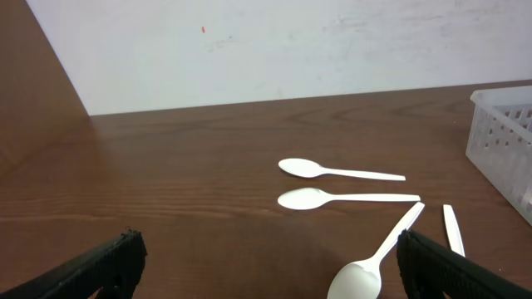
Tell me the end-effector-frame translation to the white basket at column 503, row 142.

right 25.5 centimeters; down 4.8 centimeters; forward 19.3 centimeters

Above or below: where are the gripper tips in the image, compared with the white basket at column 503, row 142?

below

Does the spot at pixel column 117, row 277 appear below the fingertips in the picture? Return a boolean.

true

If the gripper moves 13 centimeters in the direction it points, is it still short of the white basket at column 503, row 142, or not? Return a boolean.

true

